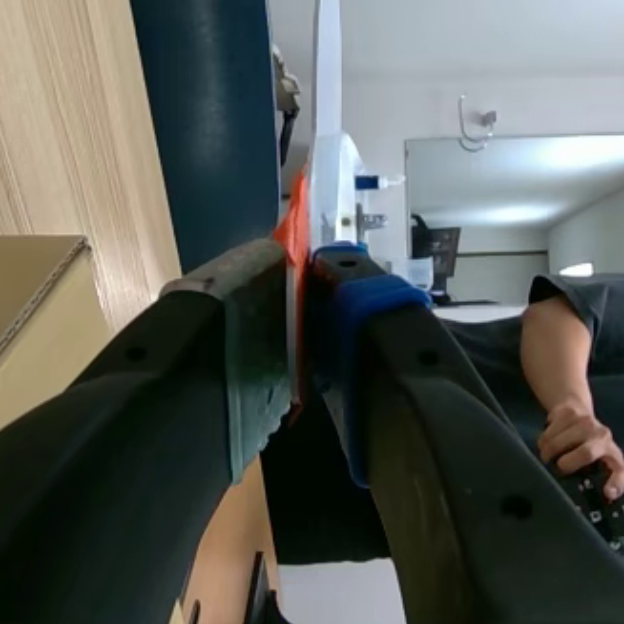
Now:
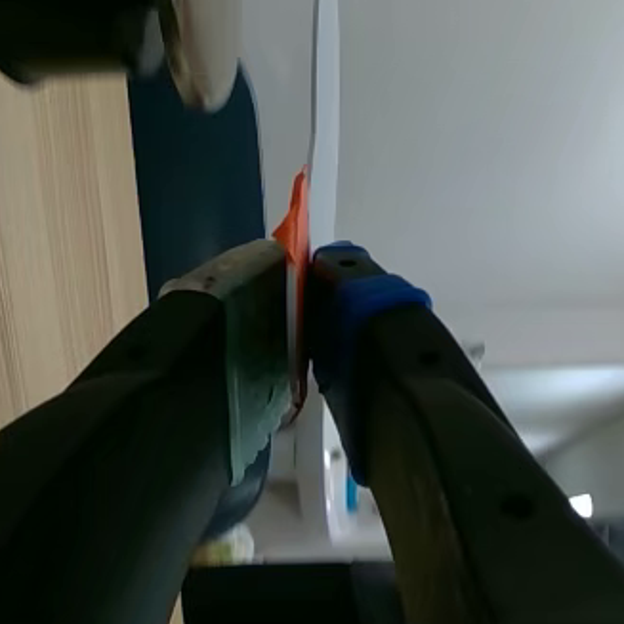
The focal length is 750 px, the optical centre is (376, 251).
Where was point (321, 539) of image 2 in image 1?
hidden
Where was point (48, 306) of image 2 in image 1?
[20, 48]
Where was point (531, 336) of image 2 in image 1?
[542, 105]
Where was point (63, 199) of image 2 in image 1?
out of view
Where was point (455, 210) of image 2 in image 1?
out of view
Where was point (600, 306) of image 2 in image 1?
[615, 73]
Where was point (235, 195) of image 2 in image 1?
out of view
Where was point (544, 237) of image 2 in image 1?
out of view
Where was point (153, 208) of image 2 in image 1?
out of view
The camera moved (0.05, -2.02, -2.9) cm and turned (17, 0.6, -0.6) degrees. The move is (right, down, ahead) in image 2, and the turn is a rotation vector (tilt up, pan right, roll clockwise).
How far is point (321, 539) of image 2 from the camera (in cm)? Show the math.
Match in image 1: hidden, so can't triangulate
Depth ≈ 236.0 cm
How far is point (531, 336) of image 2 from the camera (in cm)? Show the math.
Match in image 1: (542, 105)
Lens distortion: small
Corrected for the turn = (542, 105) rotated by (-17, -0.6, 0.6) degrees = (532, 331)
Parallax in y = 331 − 336 = -5 px, too small to triangulate
Depth ≈ 267.4 cm
